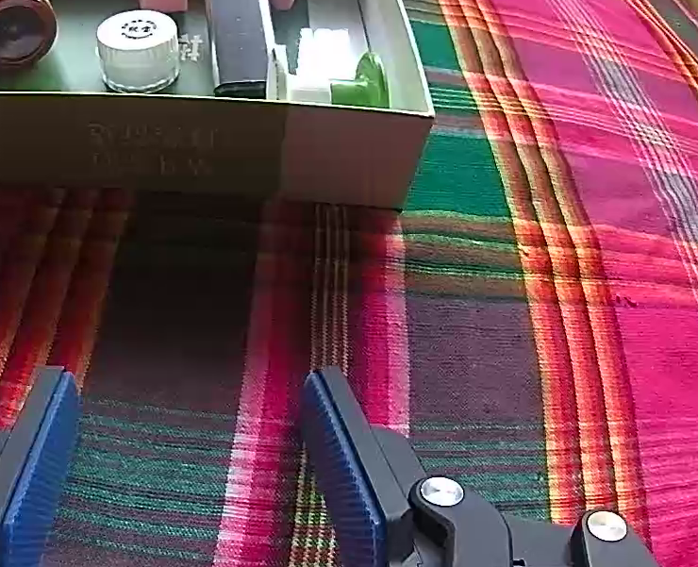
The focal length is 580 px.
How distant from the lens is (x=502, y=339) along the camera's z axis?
150 mm

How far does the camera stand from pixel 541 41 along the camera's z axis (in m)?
0.246

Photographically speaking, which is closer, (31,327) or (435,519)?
(435,519)

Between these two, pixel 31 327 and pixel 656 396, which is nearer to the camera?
pixel 31 327

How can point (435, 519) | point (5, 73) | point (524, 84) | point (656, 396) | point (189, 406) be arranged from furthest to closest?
1. point (524, 84)
2. point (5, 73)
3. point (656, 396)
4. point (189, 406)
5. point (435, 519)

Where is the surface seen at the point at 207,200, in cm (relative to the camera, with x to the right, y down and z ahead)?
(-3.9, -2.3, 15.7)

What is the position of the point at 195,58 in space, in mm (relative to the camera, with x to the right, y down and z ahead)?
(-52, -81, 192)

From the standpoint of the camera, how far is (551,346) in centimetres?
15.1

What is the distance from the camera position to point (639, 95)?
9.41 inches

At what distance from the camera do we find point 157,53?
166 mm

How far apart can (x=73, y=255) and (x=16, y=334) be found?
0.089ft

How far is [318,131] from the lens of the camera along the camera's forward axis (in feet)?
0.461

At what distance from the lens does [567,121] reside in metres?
0.209

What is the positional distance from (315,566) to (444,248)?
0.091m

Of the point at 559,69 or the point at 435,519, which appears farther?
the point at 559,69

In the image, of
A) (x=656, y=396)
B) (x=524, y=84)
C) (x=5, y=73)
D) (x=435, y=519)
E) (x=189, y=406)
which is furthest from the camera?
(x=524, y=84)

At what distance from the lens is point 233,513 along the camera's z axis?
0.113m

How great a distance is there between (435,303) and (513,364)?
27 mm

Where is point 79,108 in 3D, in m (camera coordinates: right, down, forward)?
(-0.065, -0.043, 0.126)

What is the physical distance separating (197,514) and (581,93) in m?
0.217

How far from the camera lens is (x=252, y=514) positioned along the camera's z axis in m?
0.114

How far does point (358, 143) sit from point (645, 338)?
0.340 ft
